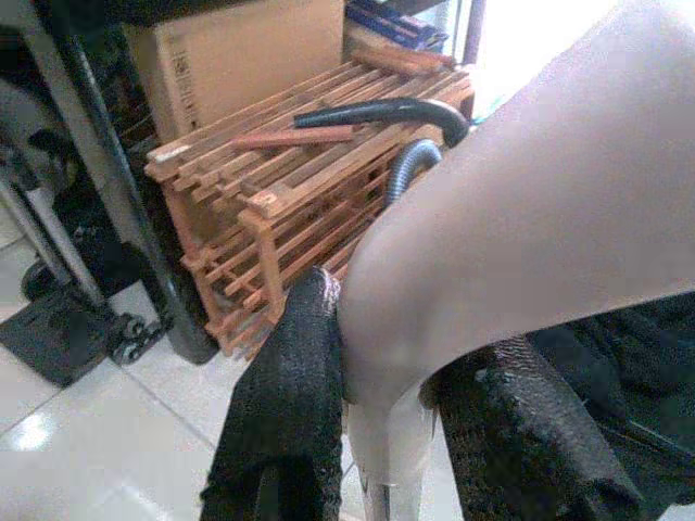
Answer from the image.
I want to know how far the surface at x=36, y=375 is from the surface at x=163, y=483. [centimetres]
40.3 cm
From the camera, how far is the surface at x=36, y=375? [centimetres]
91.0 cm
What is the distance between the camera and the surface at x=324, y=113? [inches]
25.1 in
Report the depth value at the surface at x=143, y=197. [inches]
26.0 in
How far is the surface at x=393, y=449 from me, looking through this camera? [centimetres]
9.3 cm
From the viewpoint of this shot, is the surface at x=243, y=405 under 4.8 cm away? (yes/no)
No
